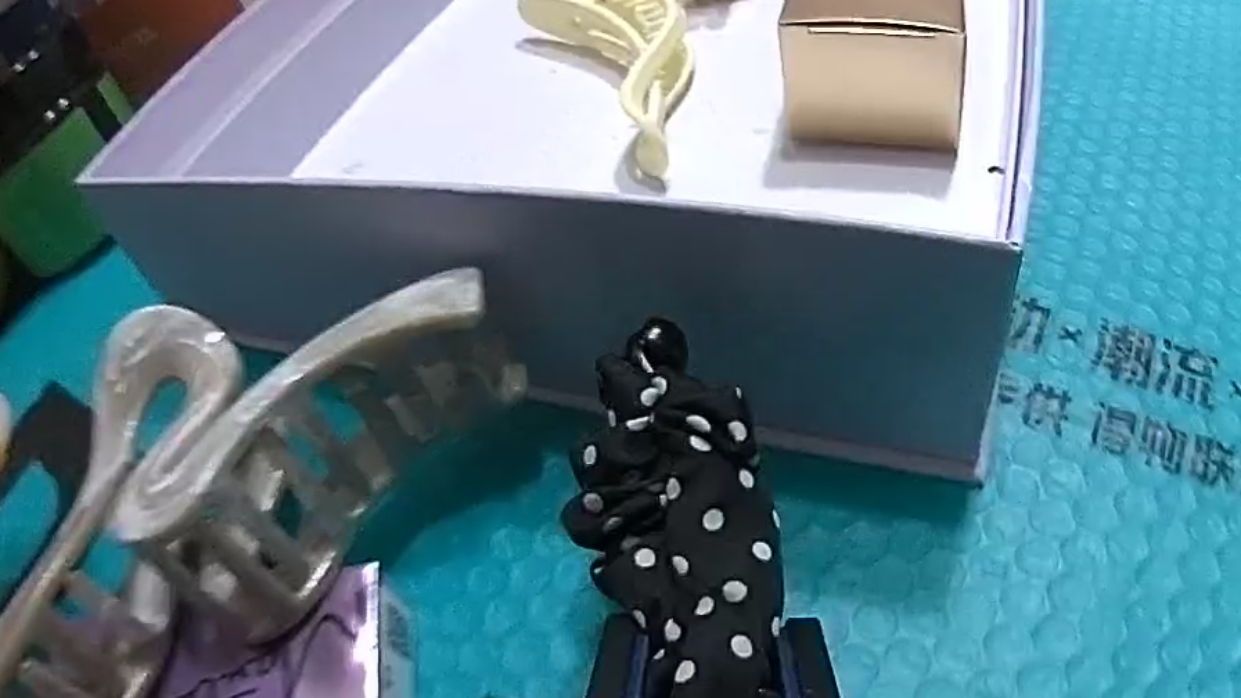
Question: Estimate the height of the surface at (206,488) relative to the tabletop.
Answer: Its height is 4.8 centimeters.

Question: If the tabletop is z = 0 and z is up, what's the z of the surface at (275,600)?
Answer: Its height is 2.5 centimeters.

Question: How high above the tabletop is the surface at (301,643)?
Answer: It's 1.6 centimeters up.

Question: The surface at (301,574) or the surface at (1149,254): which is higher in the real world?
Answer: The surface at (301,574) is higher.

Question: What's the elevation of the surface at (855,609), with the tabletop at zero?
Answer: It's 0.0 centimeters up.

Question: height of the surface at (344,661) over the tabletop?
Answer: It's 1.6 centimeters up.

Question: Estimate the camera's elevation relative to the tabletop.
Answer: The camera is at 13.8 centimeters.

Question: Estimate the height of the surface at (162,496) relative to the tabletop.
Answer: Its height is 4.9 centimeters.

